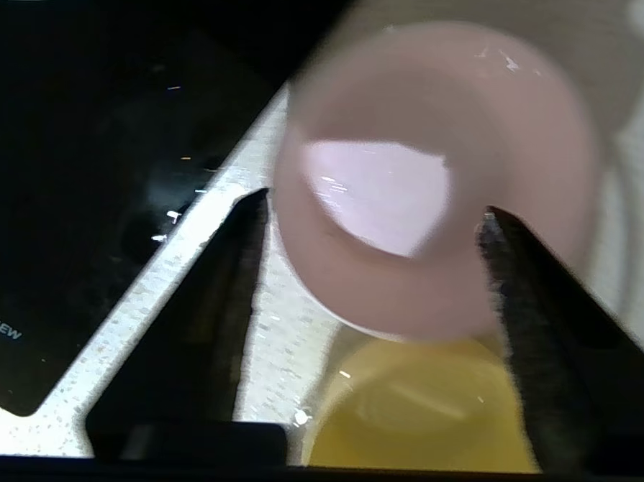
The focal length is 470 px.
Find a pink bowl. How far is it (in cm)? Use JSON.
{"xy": [438, 179], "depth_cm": 21.9}
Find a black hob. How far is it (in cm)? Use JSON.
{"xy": [14, 179], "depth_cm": 20.3}
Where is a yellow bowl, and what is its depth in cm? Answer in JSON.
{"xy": [417, 410], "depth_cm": 26.0}
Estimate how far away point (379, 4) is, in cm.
19.3
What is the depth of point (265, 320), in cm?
23.8
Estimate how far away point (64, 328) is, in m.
0.23
